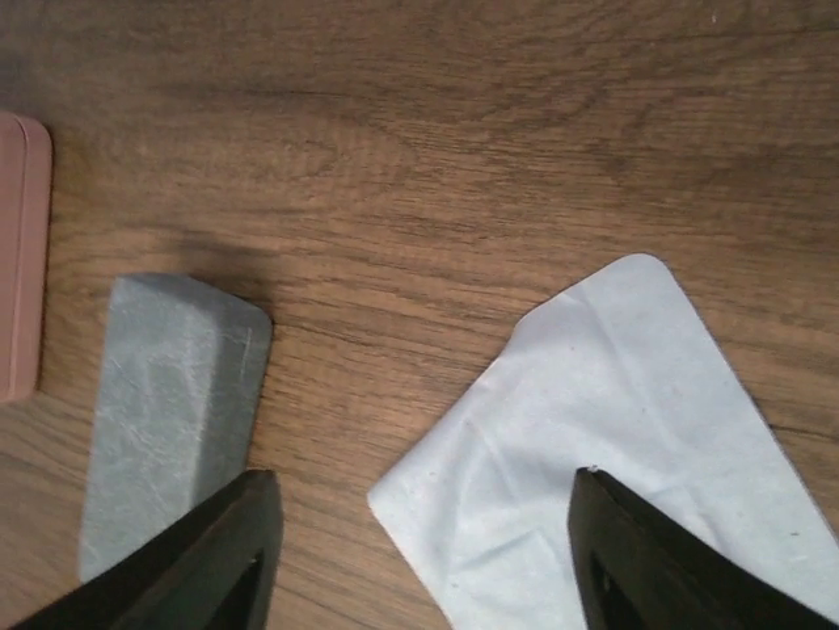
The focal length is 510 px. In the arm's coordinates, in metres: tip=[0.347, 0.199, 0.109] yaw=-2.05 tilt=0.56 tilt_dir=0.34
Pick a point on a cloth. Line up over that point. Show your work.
Cloth: pixel (610, 379)
Going straight down, the gripper lands at: (534, 398)
Gap right in the image ≈ 0.025 m
Gap up in the image ≈ 0.008 m
Image right, in the arm's axes = (cos(yaw), sin(yaw)) = (cos(-2.05), sin(-2.05)) = (-0.461, -0.887)
Image up, in the arm's axes = (-sin(yaw), cos(yaw)) = (0.887, -0.461)
Move = gap right · image right + gap up · image up = 0.025 · (-0.461, -0.887) + 0.008 · (0.887, -0.461) = (-0.004, -0.026) m
Goal = tip + move = (0.347, 0.199) + (-0.004, -0.026) = (0.343, 0.173) m
Length of the move = √((-0.004)² + (-0.026)²) = 0.026 m
Already lined up (within 0.02 m)? 0.026 ≥ 0.02, so no
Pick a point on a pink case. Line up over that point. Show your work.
Pink case: pixel (24, 138)
Going straight down, the gripper lands at: (534, 398)
Gap right in the image ≈ -0.272 m
Gap up in the image ≈ 0.117 m
Image right, in the arm's axes = (cos(yaw), sin(yaw)) = (cos(-2.05), sin(-2.05)) = (-0.461, -0.887)
Image up, in the arm's axes = (-sin(yaw), cos(yaw)) = (0.887, -0.461)
Move = gap right · image right + gap up · image up = -0.272 · (-0.461, -0.887) + 0.117 · (0.887, -0.461) = (0.229, 0.187) m
Goal = tip + move = (0.347, 0.199) + (0.229, 0.187) = (0.576, 0.386) m
Length of the move = √(0.229² + 0.187²) = 0.296 m
Already lined up (within 0.02 m)? 0.296 ≥ 0.02, so no
